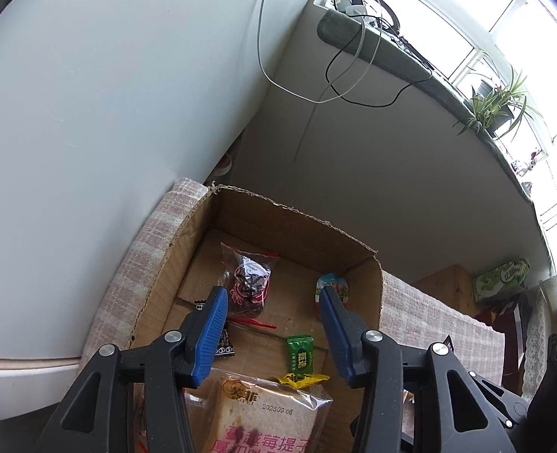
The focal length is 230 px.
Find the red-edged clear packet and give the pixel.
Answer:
[248, 281]

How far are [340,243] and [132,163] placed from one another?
190 millimetres

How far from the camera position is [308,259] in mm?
234

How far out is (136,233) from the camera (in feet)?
0.675

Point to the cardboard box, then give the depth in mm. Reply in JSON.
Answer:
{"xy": [172, 260], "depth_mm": 151}

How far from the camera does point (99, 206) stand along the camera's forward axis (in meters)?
0.127

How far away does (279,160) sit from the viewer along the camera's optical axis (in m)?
0.654

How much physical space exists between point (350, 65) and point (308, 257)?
419 mm

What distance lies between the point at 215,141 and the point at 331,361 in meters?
0.339

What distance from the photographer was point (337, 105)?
475 mm

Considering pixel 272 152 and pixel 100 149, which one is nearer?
pixel 100 149

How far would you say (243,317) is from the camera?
0.175 meters

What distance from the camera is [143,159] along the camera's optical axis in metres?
0.163

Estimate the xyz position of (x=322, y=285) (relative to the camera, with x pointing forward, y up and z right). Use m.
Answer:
(0.210, -0.055, 0.041)

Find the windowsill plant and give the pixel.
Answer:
[500, 107]

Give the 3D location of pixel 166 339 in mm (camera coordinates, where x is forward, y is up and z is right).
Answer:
(70, -41, -41)

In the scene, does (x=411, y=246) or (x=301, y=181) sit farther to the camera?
(x=411, y=246)

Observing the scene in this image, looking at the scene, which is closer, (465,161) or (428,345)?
(428,345)

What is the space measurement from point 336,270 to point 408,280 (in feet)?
3.179

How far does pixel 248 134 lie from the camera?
62.0cm
